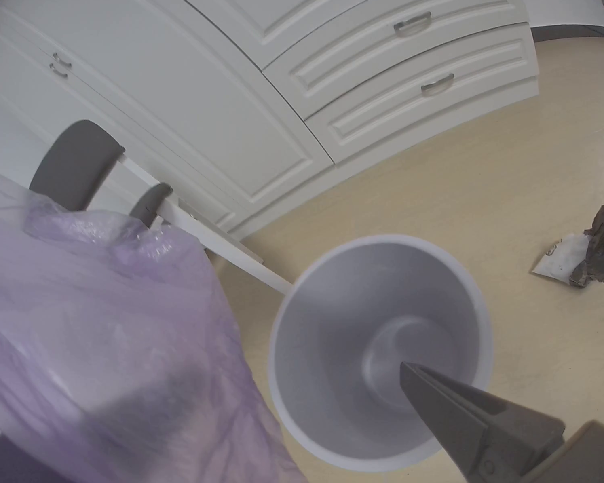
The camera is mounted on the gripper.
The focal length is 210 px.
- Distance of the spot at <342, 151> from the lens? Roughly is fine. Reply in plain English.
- The picture puts the spot at <342, 151> at a depth of 66 cm.
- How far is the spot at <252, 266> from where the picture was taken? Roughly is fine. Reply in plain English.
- From the lens, the spot at <252, 266> is about 36 cm away.
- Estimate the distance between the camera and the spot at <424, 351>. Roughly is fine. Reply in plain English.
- Measured from the camera, the spot at <424, 351> is 31 cm away.
